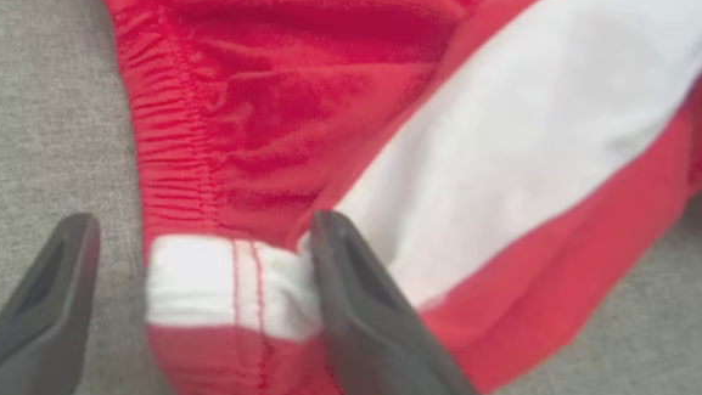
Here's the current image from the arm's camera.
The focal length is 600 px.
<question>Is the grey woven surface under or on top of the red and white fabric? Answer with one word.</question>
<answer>Under</answer>
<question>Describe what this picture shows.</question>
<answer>A close-up of red and white fabric with a gathered edge lying on a grey woven surface, with two dark gripper fingers at the bottom of the view.</answer>
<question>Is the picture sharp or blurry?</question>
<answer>It is rather blurry, especially around the gripper and the fabric near it.</answer>
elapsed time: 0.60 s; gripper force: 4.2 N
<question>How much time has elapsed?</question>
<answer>0.60 s</answer>
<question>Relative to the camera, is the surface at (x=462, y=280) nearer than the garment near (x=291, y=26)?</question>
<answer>yes</answer>
